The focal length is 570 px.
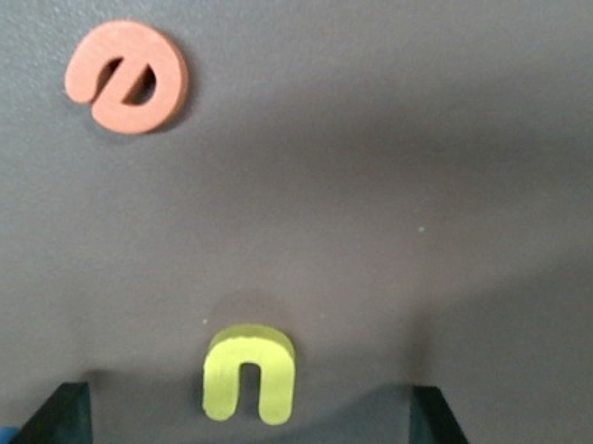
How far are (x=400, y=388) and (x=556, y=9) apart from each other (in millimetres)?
102

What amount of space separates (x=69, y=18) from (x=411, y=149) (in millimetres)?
87

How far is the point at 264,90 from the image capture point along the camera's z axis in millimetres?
135

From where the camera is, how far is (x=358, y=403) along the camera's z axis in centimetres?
15.5

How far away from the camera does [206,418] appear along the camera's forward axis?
0.156 m

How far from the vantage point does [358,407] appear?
15.5 cm

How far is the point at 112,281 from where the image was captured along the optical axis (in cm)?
14.7

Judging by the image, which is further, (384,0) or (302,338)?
(302,338)

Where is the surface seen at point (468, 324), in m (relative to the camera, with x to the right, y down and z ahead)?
(0.045, 0.026, 0.149)

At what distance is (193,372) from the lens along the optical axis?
15.3 cm

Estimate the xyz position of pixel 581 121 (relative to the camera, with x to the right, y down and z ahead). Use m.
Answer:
(0.069, -0.024, 0.137)

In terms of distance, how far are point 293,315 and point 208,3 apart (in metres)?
0.080

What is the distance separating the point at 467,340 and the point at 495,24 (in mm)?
80

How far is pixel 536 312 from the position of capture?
14.8 centimetres

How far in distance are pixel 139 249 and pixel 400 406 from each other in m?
0.081

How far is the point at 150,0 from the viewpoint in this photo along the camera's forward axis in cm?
13.1

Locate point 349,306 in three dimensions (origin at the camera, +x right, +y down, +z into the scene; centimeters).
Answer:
(1.4, 2.2, 14.8)

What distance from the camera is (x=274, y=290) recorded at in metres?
0.147

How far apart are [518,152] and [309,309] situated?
6.5 cm
